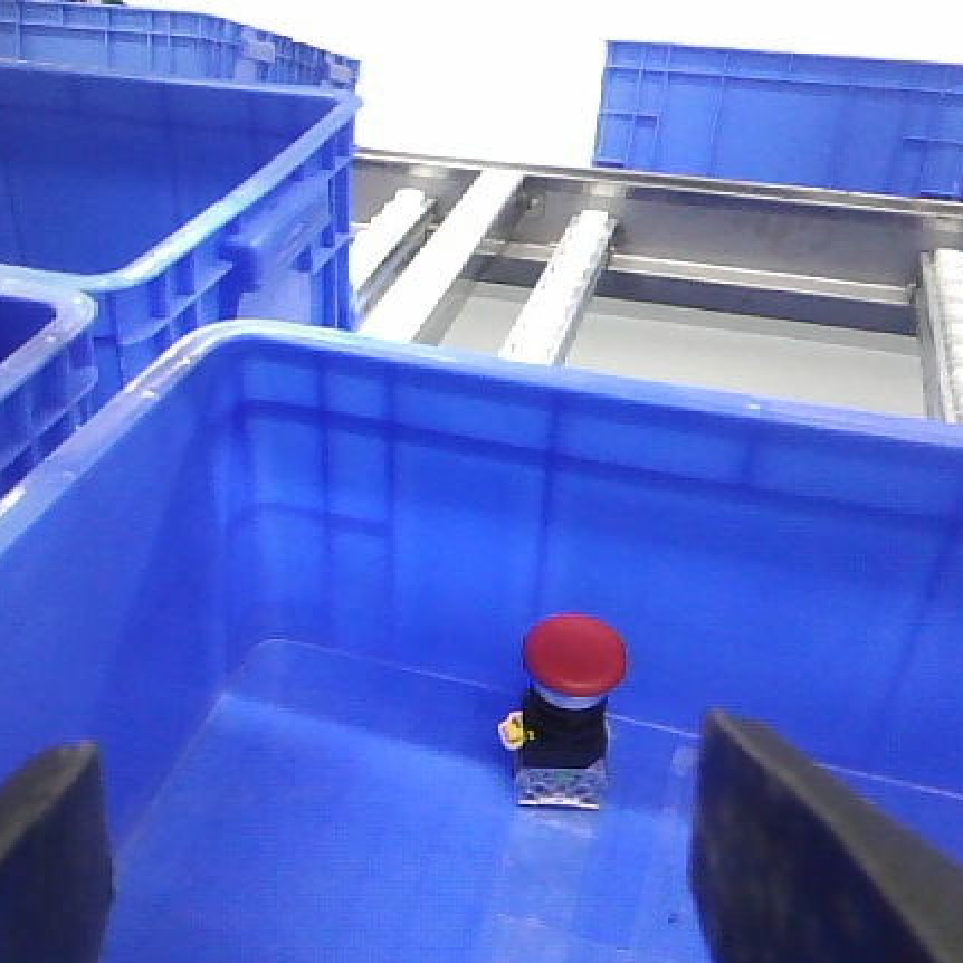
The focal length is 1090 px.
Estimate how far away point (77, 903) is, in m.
0.11
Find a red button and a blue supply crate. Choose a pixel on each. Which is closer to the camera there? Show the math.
Red button: pixel (575, 658), depth ≈ 38.8 cm
Blue supply crate: pixel (729, 112), depth ≈ 112.2 cm
Depths: 38.8 < 112.2
Closer to the camera: red button
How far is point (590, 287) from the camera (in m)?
0.89
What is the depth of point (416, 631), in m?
0.47
